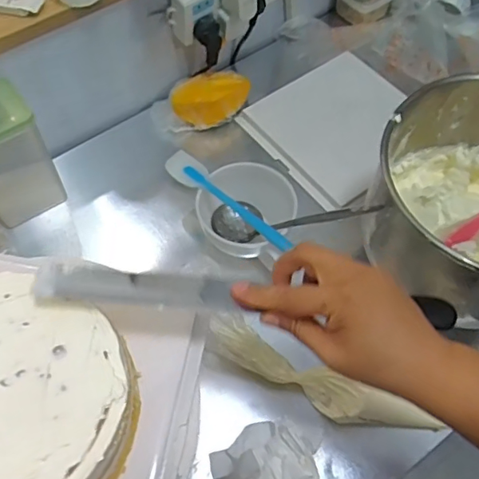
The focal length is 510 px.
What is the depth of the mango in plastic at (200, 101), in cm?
75.7
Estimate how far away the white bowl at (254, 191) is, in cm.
63.9
